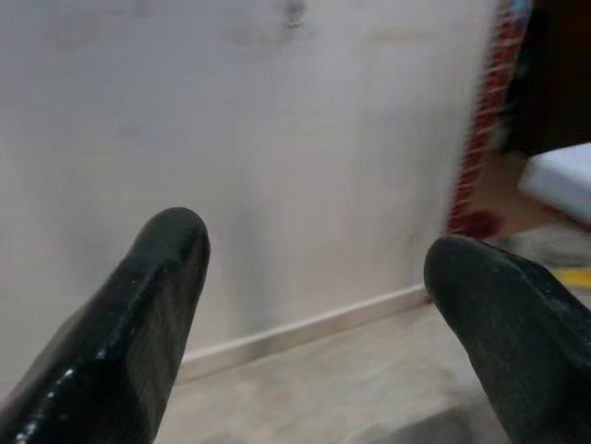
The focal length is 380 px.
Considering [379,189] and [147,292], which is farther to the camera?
[379,189]

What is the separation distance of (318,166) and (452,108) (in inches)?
13.61

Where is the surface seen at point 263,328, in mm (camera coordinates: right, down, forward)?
(-93, 295, 1034)

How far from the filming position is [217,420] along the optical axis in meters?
0.885

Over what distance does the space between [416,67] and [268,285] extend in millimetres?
606

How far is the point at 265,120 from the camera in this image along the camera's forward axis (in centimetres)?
75.9

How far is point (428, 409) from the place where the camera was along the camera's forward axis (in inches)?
35.95

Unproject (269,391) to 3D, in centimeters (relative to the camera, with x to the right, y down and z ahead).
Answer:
(-7.2, 43.2, 95.2)

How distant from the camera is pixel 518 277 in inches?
2.85

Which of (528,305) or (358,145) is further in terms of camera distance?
(358,145)

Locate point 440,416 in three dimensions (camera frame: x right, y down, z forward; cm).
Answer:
(34.3, 46.8, 89.6)

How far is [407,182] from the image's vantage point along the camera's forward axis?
932 millimetres

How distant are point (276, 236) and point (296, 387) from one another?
1.318ft

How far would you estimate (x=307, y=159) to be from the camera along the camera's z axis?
81.3 cm

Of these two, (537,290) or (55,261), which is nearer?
(537,290)

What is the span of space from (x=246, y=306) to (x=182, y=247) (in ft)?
2.986

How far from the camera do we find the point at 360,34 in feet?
2.437

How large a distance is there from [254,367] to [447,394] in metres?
0.503

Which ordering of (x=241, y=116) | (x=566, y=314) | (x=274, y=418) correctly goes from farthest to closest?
(x=274, y=418) > (x=241, y=116) > (x=566, y=314)

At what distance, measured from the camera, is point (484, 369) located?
3.20 inches

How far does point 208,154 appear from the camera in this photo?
761mm

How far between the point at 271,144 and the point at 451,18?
1.504 ft

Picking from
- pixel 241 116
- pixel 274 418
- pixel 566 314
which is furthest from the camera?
pixel 274 418
